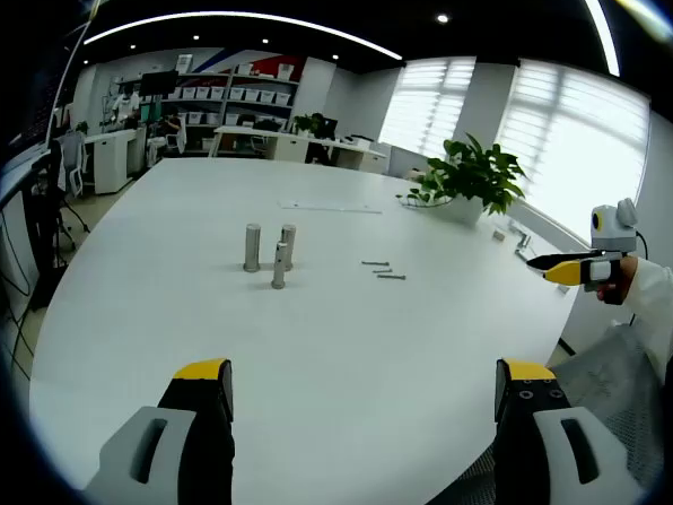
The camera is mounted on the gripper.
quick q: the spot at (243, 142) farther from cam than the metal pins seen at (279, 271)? Yes.
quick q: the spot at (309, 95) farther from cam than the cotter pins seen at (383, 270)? Yes.
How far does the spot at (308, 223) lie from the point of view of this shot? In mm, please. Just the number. 471
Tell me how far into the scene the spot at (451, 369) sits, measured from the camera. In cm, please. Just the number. 23.1
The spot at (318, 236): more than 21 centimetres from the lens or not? Yes.
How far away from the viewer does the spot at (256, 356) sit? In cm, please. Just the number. 21.0
